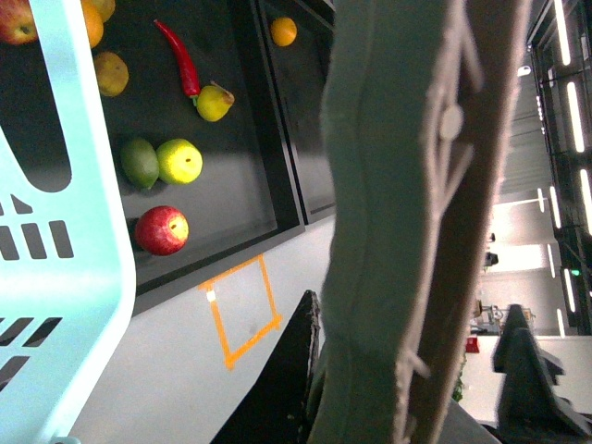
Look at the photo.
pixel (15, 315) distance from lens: 22.3 cm
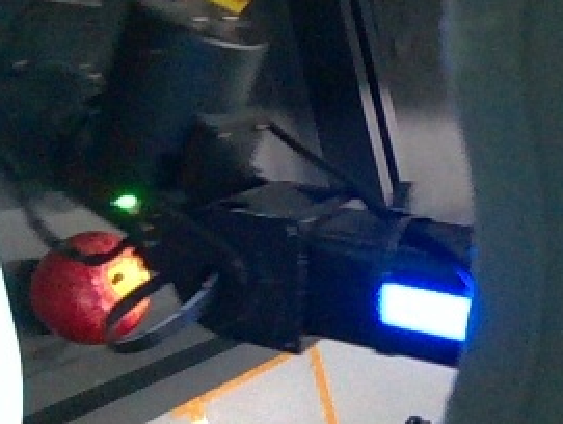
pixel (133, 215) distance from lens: 38.8 cm
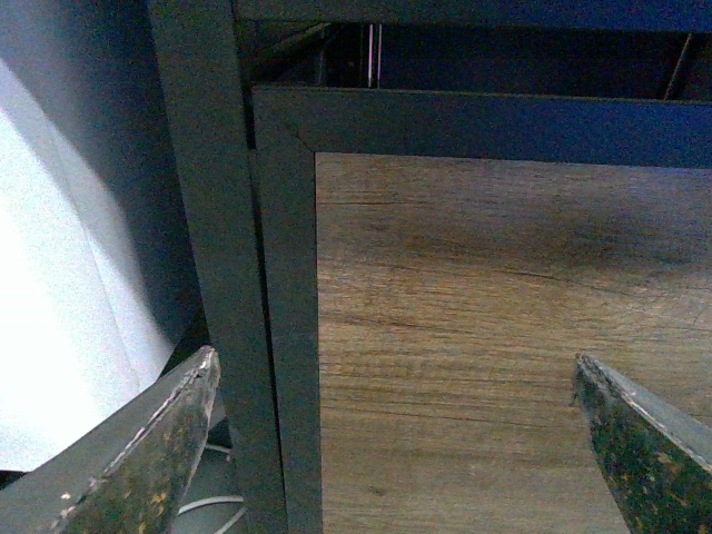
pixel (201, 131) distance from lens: 19.6 cm
